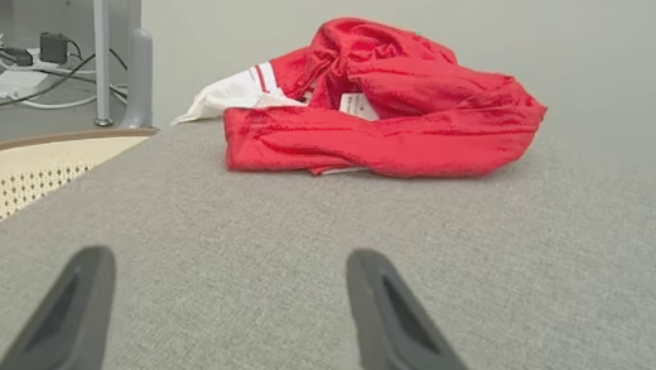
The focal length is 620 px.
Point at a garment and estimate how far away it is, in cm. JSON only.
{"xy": [385, 119], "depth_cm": 40.0}
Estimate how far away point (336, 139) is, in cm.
38.0
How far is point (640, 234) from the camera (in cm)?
34.2
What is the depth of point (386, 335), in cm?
8.4
